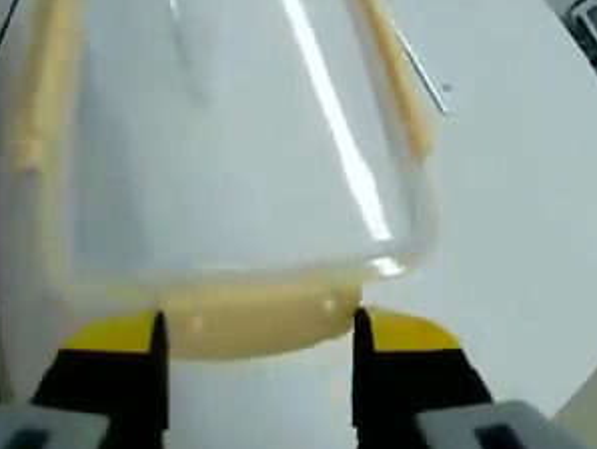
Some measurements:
Estimate depth: the spot at pixel [259, 349]. (Unit: cm)
13.0
Between the spot at pixel [489, 361] and the spot at pixel [275, 33], what's closest to the camera?
spot at pixel [275, 33]
Guess how far the spot at pixel [51, 319] is from the lens. (Unit: cm)
31.8
